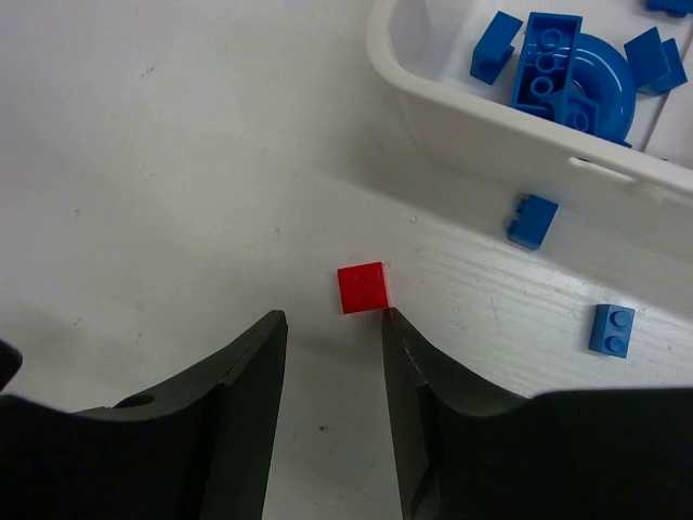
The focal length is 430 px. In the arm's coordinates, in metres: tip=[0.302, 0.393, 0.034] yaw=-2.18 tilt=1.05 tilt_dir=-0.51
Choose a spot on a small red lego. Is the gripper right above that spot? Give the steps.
Small red lego: at (362, 282)
Going straight down, the gripper lands at: (336, 318)
Error right in the picture ≈ 0.010 m
Error up in the picture ≈ 0.012 m
Picture right, in the arm's axes = (cos(yaw), sin(yaw)) = (cos(-2.18), sin(-2.18)) = (-0.572, -0.820)
Picture up, in the arm's axes = (-sin(yaw), cos(yaw)) = (0.820, -0.572)
Move = error right * picture right + error up * picture up = 0.010 * (-0.572, -0.820) + 0.012 * (0.820, -0.572) = (0.004, -0.015) m
New position = tip + move = (0.302, 0.393) + (0.004, -0.015) = (0.306, 0.378) m
Length of the move = sqrt(0.004^2 + (-0.015)^2) = 0.016 m
Lined up (within 0.02 m)? 0.016 < 0.02, so yes
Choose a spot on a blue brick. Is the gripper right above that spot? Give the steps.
Blue brick: at (612, 327)
Going straight down, the gripper lands at: (336, 318)
Error right in the picture ≈ 0.089 m
Error up in the picture ≈ -0.005 m
Picture right, in the arm's axes = (cos(yaw), sin(yaw)) = (cos(-2.18), sin(-2.18)) = (-0.572, -0.820)
Picture up, in the arm's axes = (-sin(yaw), cos(yaw)) = (0.820, -0.572)
Move = error right * picture right + error up * picture up = 0.089 * (-0.572, -0.820) + (-0.005) * (0.820, -0.572) = (-0.055, -0.070) m
New position = tip + move = (0.302, 0.393) + (-0.055, -0.070) = (0.247, 0.323) m
Length of the move = sqrt((-0.055)^2 + (-0.070)^2) = 0.089 m
Lined up (within 0.02 m)? 0.089 >= 0.02, so no
